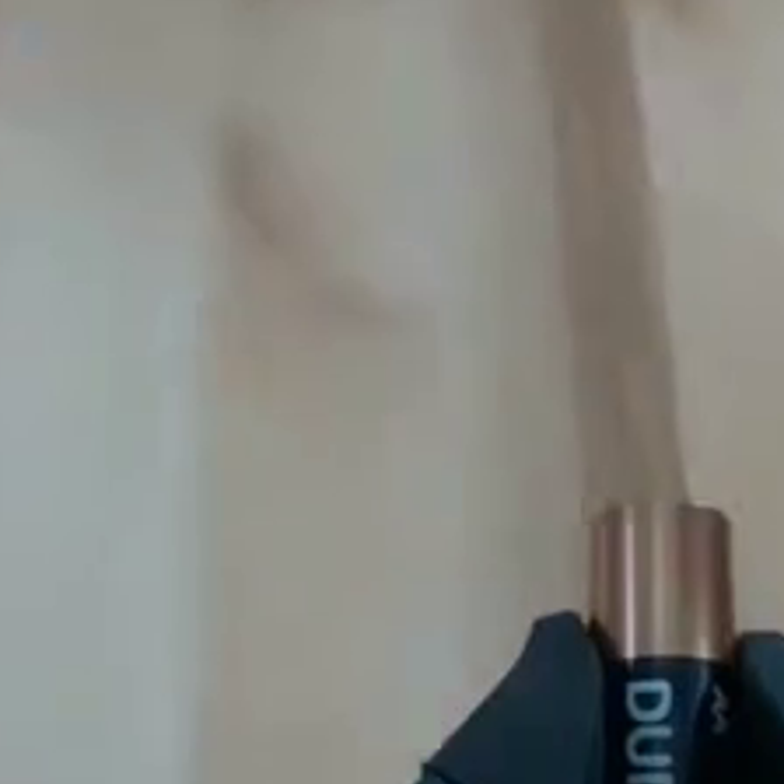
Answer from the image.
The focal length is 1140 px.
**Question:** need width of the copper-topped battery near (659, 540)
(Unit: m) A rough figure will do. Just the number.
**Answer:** 0.01

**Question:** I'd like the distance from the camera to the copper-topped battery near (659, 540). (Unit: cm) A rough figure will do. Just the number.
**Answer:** 10

